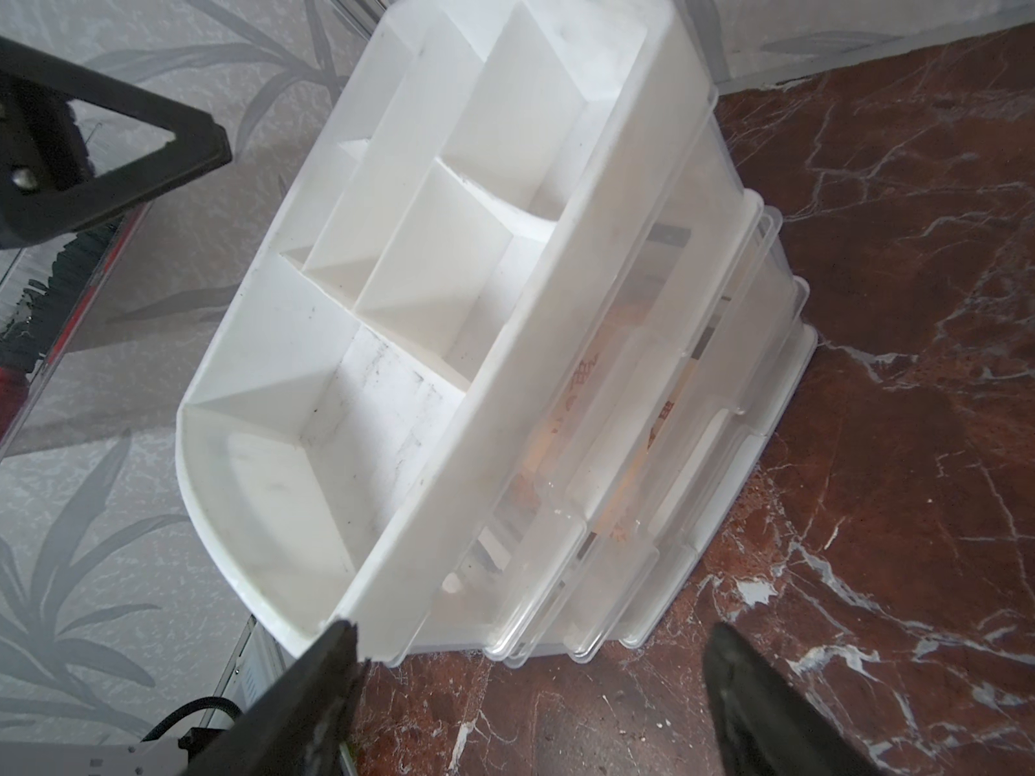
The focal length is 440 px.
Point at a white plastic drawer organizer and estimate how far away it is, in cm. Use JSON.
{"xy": [486, 399], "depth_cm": 13.3}
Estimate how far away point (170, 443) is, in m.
0.574
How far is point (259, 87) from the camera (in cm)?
53.7
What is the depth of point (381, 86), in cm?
22.3
